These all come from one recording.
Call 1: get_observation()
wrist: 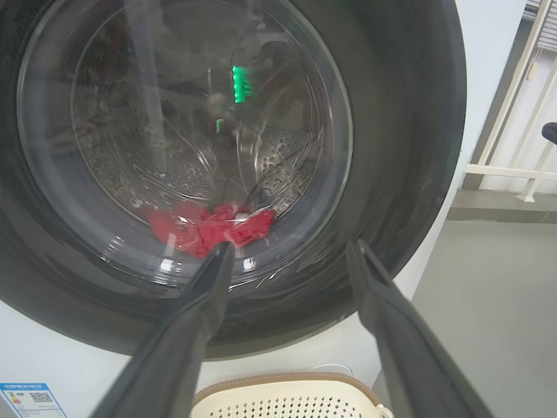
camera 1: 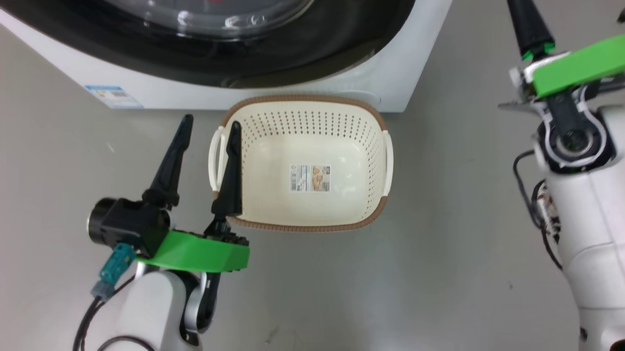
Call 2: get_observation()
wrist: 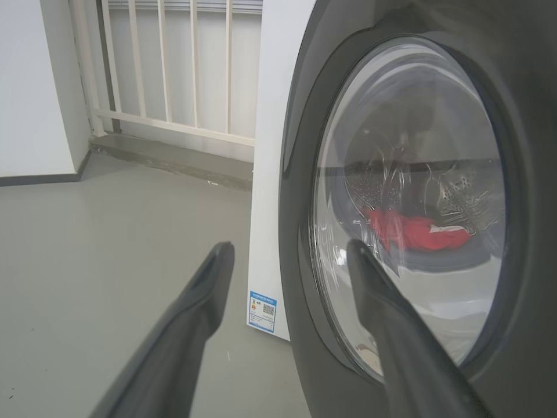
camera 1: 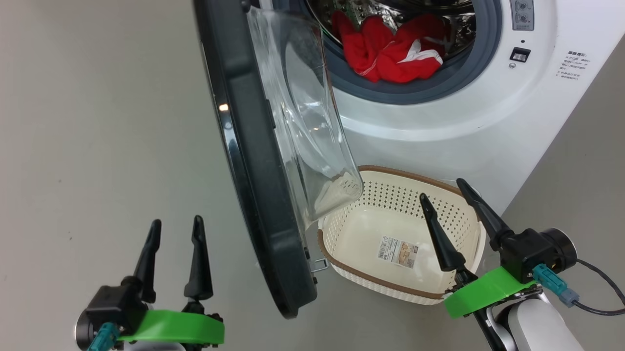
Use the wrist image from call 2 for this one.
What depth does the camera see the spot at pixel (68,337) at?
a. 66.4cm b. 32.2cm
a
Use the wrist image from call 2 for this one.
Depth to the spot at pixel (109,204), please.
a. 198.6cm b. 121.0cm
b
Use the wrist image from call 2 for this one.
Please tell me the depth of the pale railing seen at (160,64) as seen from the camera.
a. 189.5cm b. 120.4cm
b
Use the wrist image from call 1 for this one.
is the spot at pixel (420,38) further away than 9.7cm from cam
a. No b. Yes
b
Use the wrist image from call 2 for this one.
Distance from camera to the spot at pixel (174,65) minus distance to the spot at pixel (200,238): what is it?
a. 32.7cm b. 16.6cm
b
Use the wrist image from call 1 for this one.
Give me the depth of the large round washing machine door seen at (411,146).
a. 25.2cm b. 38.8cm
a
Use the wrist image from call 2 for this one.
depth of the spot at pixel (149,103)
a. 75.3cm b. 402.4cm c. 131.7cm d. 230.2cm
c
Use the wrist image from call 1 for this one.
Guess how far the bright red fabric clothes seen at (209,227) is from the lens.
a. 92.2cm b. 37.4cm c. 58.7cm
b
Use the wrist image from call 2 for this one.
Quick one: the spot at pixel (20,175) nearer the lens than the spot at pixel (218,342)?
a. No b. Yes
a
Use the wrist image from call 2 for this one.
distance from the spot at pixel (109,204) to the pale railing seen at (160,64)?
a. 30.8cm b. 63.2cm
b
